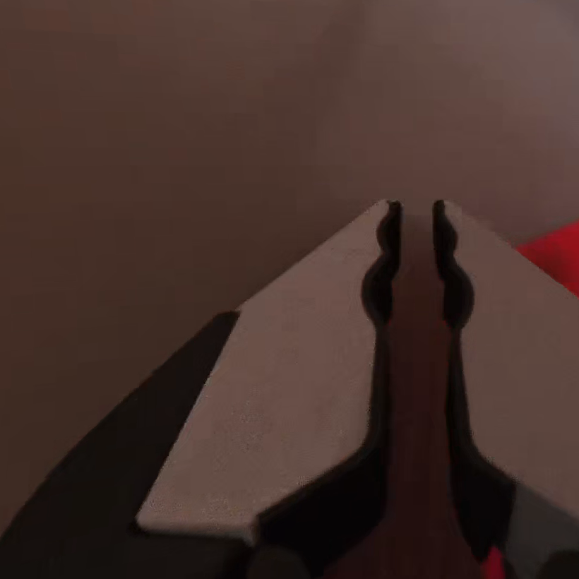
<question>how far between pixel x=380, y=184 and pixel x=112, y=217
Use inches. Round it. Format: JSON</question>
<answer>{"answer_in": 3}</answer>
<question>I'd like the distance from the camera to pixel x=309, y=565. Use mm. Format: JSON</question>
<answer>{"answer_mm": 75}</answer>
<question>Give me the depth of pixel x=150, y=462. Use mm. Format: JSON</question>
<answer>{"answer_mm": 78}</answer>
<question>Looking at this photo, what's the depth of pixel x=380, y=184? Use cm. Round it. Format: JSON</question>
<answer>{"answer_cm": 18}</answer>
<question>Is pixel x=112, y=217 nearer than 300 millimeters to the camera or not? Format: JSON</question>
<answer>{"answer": true}</answer>
